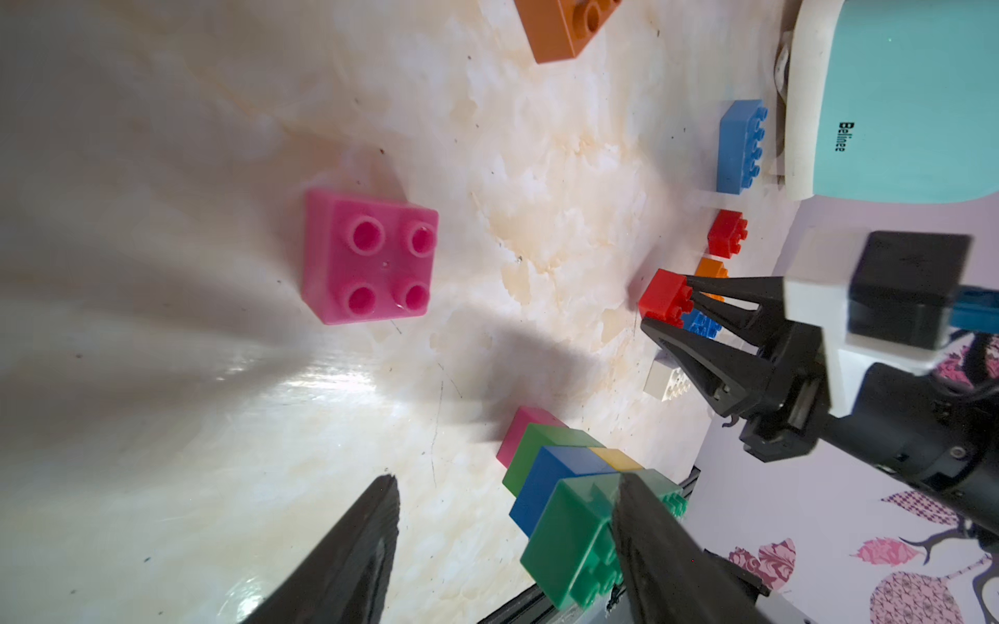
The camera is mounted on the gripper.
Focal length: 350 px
Prompt: How far to the left or right of where the gripper is pointing is the small square pink plastic brick located at [369, 241]?
Response: Left by 34 millimeters.

Prompt: The red two-by-two brick located at [664, 304] on the left side of the tool? (Y/N)
Response: N.

Prompt: Would moving the gripper 11 millimeters in its pointing direction leave it still before the small square pink plastic brick located at [369, 241]? (Y/N)
Response: Y.

